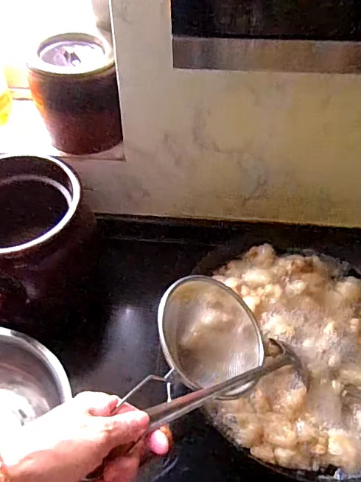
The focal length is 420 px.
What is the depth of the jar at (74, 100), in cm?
64.7
